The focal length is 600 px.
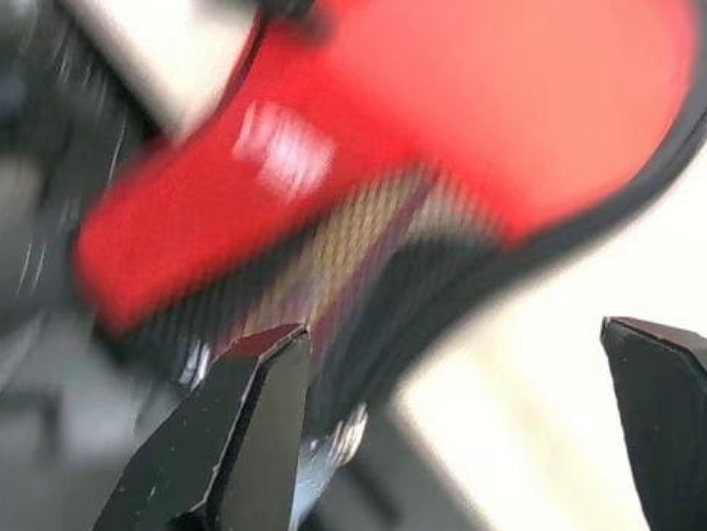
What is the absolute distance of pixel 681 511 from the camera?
7.4 centimetres

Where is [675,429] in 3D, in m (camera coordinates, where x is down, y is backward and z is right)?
(0.022, -0.076, 0.043)

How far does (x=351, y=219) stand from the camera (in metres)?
0.20

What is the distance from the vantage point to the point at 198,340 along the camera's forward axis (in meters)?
0.20

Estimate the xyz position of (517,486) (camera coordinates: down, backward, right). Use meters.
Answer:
(0.070, -0.186, 0.052)

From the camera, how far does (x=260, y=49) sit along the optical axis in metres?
0.22

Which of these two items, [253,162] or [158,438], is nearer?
[158,438]

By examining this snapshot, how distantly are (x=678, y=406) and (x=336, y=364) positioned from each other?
0.12 m

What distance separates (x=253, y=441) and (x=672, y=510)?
0.183ft

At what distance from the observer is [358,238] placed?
200 millimetres

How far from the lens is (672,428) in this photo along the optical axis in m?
0.08

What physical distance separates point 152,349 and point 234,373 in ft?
0.42

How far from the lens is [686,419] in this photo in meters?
0.07

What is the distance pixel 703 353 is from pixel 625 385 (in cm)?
1.9

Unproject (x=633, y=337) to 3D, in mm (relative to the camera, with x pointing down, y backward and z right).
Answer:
(11, -90, 43)

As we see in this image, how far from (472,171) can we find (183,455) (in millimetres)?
159

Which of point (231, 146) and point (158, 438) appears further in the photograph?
point (231, 146)

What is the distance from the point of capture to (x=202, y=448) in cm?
6.8

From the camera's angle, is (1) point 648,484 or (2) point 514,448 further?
(2) point 514,448

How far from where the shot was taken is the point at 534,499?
0.607 ft

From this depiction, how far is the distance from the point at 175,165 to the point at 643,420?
17.2 centimetres
